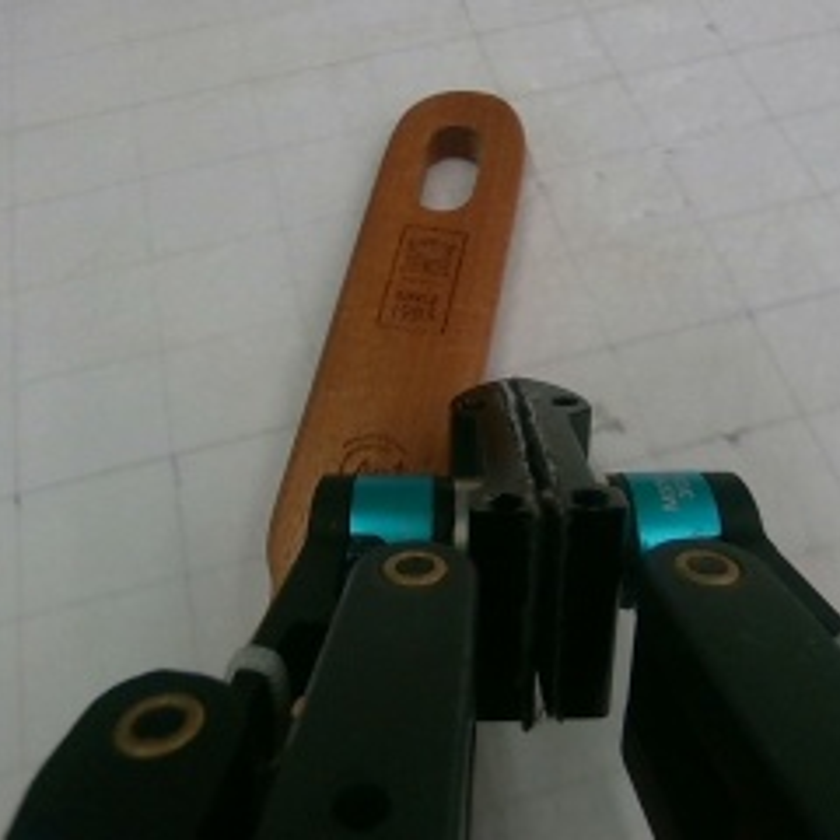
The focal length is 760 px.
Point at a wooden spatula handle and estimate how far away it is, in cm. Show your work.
Pixel: (404, 351)
Edge pixels: (333, 325), (481, 371)
Span in the image = sqrt((481 - 333)^2 + (371 - 325)^2) = 155 px
True span ≈ 2.3 cm
Depth = focal length * true span / span in the image = 760 * 2.3 / 155 = 11.3 cm
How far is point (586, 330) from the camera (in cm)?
12.4
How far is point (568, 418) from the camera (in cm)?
8.5
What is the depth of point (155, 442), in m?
0.12
